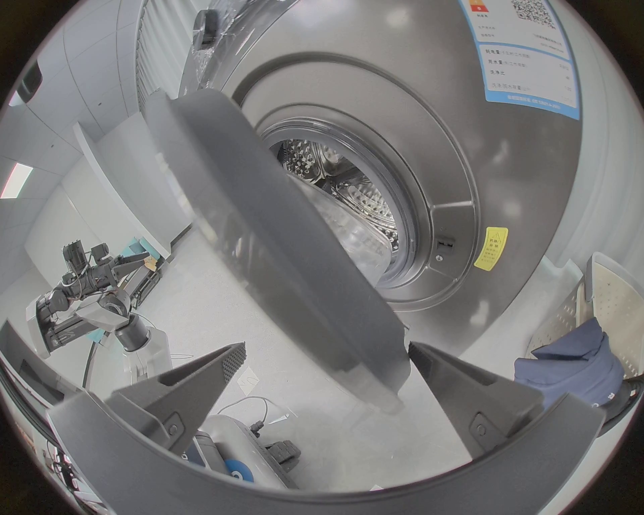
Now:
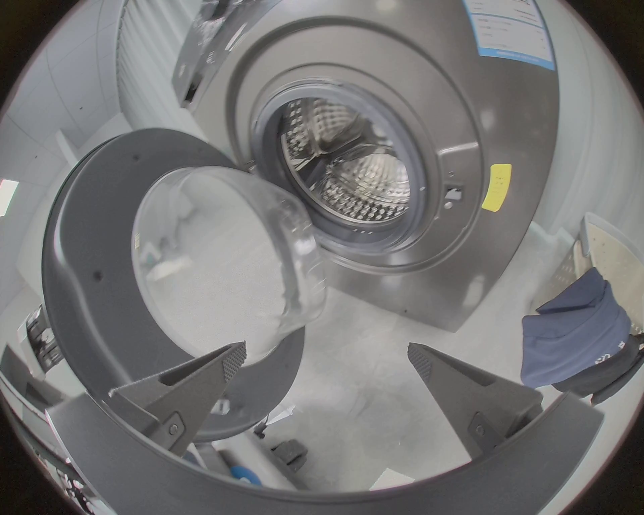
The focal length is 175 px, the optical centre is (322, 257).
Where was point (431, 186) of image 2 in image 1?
[422, 238]
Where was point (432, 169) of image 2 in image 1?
[424, 222]
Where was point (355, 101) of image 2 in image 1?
[345, 148]
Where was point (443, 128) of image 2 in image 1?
[437, 183]
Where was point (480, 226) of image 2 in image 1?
[471, 282]
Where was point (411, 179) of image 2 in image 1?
[401, 231]
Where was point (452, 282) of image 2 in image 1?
[443, 323]
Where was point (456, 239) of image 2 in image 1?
[447, 288]
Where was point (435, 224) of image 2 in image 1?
[426, 272]
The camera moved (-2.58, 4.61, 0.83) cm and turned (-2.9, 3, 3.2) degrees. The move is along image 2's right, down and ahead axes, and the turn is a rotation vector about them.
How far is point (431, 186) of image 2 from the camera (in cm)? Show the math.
In image 1: (422, 238)
Lens distortion: too large to triangulate
Estimated depth ≈ 17.5 cm
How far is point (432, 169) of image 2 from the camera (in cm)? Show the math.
In image 1: (424, 222)
Lens distortion: too large to triangulate
Estimated depth ≈ 15.9 cm
